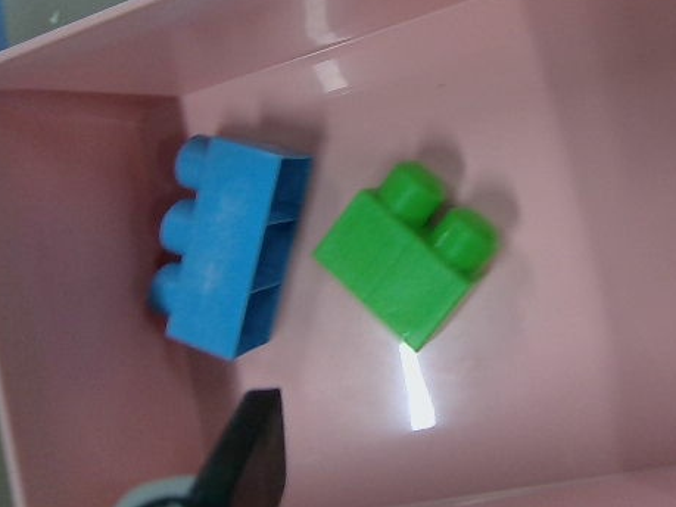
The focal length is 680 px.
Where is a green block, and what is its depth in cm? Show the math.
Location: (410, 268)
Opposite edges: (353, 201), (463, 297)
Apparent span = sqrt((463 - 353)^2 + (297 - 201)^2) = 146 px
Real span ≈ 6.2 cm
Distance from the camera = focal length * real span / apparent span = 680 * 6.2 / 146 = 28.9 cm
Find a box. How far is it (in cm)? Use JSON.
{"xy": [619, 28], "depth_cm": 30.0}
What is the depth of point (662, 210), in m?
0.295
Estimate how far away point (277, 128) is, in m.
0.343
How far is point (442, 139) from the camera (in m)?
0.321
